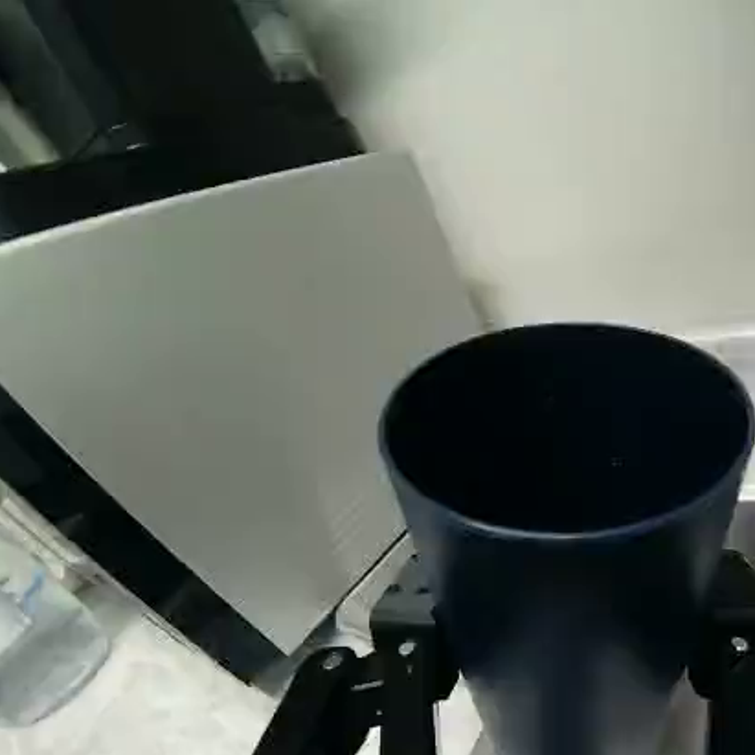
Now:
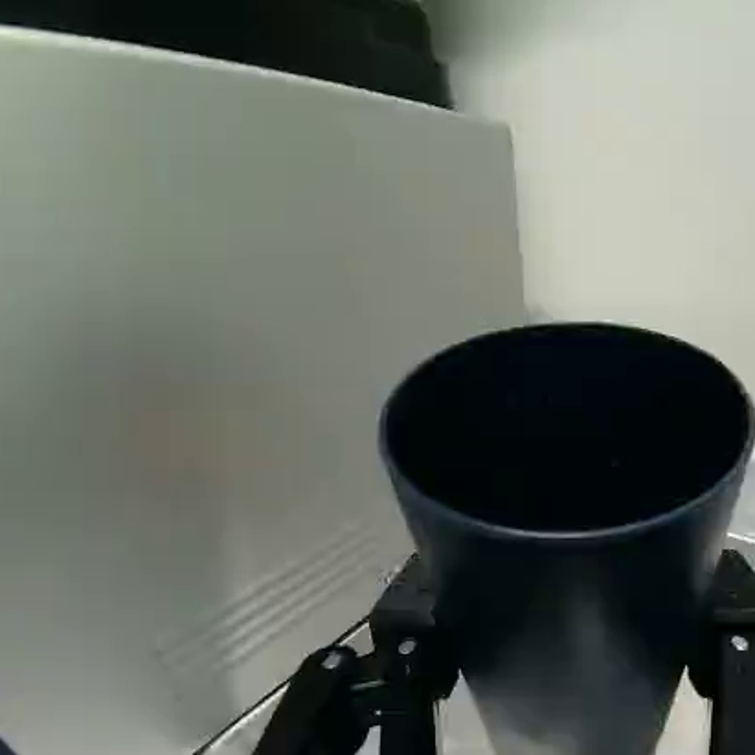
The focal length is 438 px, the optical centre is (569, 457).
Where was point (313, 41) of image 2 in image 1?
[258, 144]
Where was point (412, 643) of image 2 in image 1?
on the gripper
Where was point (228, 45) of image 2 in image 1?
[211, 170]
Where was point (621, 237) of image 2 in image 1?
[520, 203]
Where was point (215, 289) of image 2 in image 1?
[261, 328]
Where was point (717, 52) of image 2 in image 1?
[541, 44]
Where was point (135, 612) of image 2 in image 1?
[277, 524]
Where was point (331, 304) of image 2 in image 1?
[327, 318]
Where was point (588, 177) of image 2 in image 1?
[481, 162]
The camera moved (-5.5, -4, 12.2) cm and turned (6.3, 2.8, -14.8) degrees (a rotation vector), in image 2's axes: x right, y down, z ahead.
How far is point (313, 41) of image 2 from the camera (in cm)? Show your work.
Same point in image 1: (258, 144)
Lens distortion: too large to triangulate
Depth ≈ 21.6 cm
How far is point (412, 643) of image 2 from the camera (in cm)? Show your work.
Same point in image 1: it moves with the camera, so can't triangulate
Depth ≈ 12.0 cm
